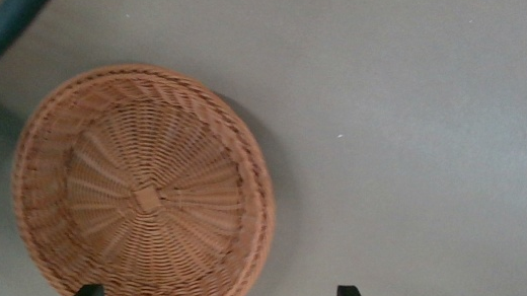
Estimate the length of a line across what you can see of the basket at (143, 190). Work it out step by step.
Real span ≈ 29.1 cm
Opposite edges: (27, 125), (261, 269)
Span in pixels = sqrt((261 - 27)^2 + (269 - 125)^2) = 275 px
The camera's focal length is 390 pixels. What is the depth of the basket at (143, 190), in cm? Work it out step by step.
Distance from the camera = focal length * real span / span in pixels = 390 * 29.1 / 275 = 41.3 cm
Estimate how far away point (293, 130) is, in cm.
42.6
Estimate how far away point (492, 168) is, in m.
0.40
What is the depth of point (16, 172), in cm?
42.9
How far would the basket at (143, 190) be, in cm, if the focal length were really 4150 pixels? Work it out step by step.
Distance from the camera = focal length * real span / span in pixels = 4150 * 29.1 / 275 = 439.1 cm
